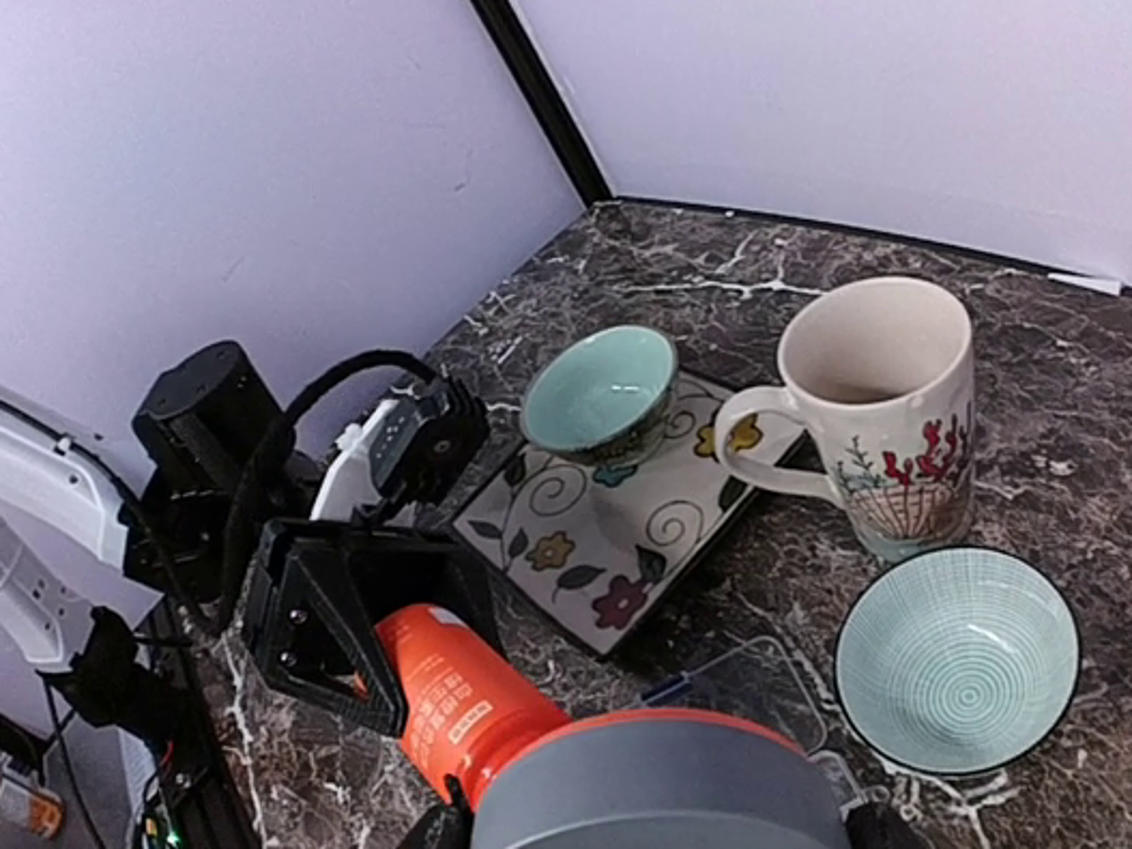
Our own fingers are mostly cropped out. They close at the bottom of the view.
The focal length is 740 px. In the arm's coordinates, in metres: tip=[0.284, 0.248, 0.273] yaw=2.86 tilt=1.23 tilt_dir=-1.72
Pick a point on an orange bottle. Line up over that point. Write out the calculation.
Orange bottle: pixel (477, 714)
Spot straight below the gripper: (659, 844)
Error right in the image ≈ -0.098 m
Error up in the image ≈ 0.074 m
Image right, in the arm's axes = (cos(yaw), sin(yaw)) = (cos(2.86), sin(2.86)) = (-0.961, 0.278)
Image up, in the arm's axes = (-sin(yaw), cos(yaw)) = (-0.278, -0.961)
Move = error right × image right + error up × image up = -0.098 × (-0.961, 0.278) + 0.074 × (-0.278, -0.961) = (0.074, -0.098) m
New position = tip + move = (0.284, 0.248) + (0.074, -0.098) = (0.358, 0.150) m
Distance to move = √(0.074² + (-0.098)²) = 0.123 m
Lined up already (within 0.02 m)? 0.123 ≥ 0.02, so no
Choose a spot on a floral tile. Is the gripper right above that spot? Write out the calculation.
Floral tile: pixel (593, 542)
Spot straight below the gripper: (659, 844)
Error right in the image ≈ -0.147 m
Error up in the image ≈ 0.281 m
Image right, in the arm's axes = (cos(yaw), sin(yaw)) = (cos(2.86), sin(2.86)) = (-0.961, 0.278)
Image up, in the arm's axes = (-sin(yaw), cos(yaw)) = (-0.278, -0.961)
Move = error right × image right + error up × image up = -0.147 × (-0.961, 0.278) + 0.281 × (-0.278, -0.961) = (0.063, -0.311) m
New position = tip + move = (0.284, 0.248) + (0.063, -0.311) = (0.347, -0.063) m
Distance to move = √(0.063² + (-0.311)²) = 0.317 m
Lined up (within 0.02 m)? 0.317 ≥ 0.02, so no
